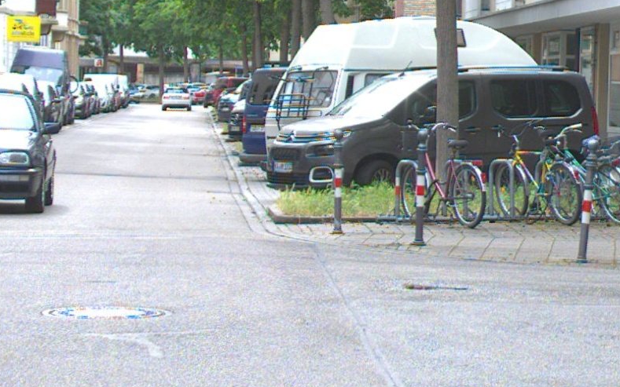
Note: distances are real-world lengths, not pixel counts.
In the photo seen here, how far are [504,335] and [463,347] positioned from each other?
0.91 metres

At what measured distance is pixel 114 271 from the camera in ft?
64.8

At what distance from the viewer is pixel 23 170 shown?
30.6 m

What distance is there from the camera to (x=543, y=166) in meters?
29.2

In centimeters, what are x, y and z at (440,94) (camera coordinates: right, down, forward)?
(165, -124, 3410)

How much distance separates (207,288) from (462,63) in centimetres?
1400

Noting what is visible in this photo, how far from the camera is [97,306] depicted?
1671cm

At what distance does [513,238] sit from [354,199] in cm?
382

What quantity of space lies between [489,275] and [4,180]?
1114 centimetres

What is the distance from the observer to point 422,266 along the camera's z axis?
21.7 m

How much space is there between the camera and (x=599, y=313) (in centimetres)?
1716

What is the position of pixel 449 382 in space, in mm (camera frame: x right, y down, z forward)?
(680, 914, 13089)

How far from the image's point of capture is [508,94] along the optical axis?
113 feet

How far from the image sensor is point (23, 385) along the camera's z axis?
13.0 meters

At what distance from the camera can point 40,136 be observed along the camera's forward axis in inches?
1226

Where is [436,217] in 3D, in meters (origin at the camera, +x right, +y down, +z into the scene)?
(1.35, 0.25, 28.72)

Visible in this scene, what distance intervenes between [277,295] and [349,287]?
1152mm
